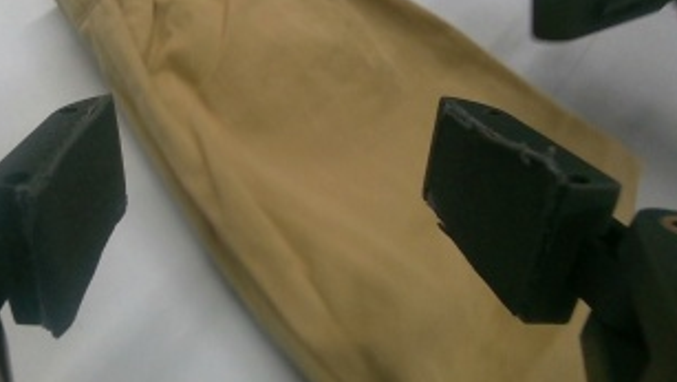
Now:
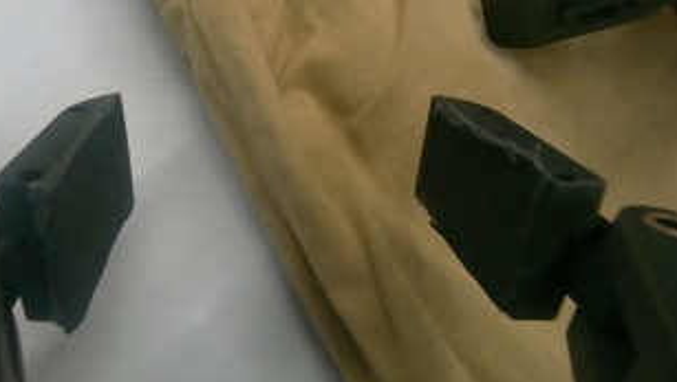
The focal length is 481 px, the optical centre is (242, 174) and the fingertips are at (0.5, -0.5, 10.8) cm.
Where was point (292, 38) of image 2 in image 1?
[159, 41]
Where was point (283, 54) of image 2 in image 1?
[154, 52]
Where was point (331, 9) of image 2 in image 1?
[181, 22]
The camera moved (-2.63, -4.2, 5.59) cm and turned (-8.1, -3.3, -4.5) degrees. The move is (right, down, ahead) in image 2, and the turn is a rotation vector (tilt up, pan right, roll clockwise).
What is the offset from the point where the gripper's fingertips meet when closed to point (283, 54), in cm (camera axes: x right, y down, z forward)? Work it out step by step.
In image 1: (154, 52)
Lens distortion: small
With the camera's turn undone = (154, 52) rotated by (8.1, 3.3, 4.5) degrees = (192, -28)
Shift in x = 192 - 283 = -91 px
Pixels from centre = 192 - 242 = -50 px
Depth = (focal length * move right - pixels from centre * move ahead) / shift = (481 * (-2.63) - (-50) * 5.59) / (-91) = (-1265.03 - (-279.5)) / (-91) = -985.53 / (-91) = 10.8 cm
Right of the camera = (x - centre x) * depth / focal length = (283 - 242) * 10.8 / 481 = 0.9 cm
Down from the camera = (y - centre y) * depth / focal length = (54 - 174) * 10.8 / 481 = -2.7 cm
From the fingertips = (right, down, depth) - fingertips = (0.9, -2.7, 10.8) - (0.5, -0.5, 10.8) = (0.4, -2.2, 0.0) cm
If I closed now, would that point be between the fingertips? no
